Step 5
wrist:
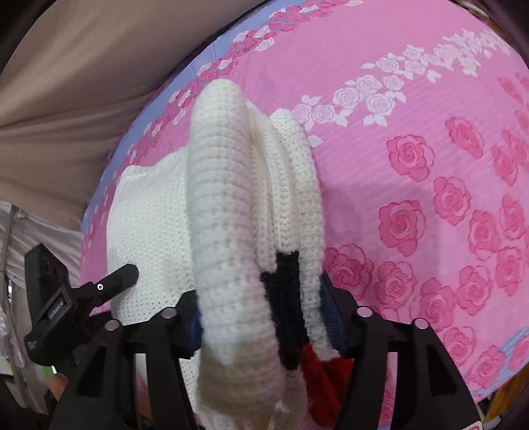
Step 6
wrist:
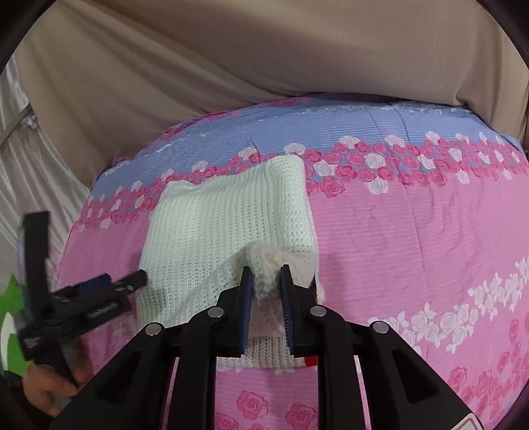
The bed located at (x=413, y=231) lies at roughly 20.1 cm from the camera.
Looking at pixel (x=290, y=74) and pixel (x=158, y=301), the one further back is pixel (x=290, y=74).
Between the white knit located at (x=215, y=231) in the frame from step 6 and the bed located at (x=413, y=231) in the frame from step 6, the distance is 23.7 cm.
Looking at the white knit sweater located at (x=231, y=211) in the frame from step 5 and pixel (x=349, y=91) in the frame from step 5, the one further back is pixel (x=349, y=91) in the frame from step 5.
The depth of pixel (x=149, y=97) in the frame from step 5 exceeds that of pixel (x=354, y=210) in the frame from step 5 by 36.8 cm.
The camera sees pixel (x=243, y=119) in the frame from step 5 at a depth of 9.8 cm.
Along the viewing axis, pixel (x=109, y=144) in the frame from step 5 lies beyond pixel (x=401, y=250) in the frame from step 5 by 48.0 cm.
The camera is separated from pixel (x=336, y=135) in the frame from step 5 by 13.8 cm.
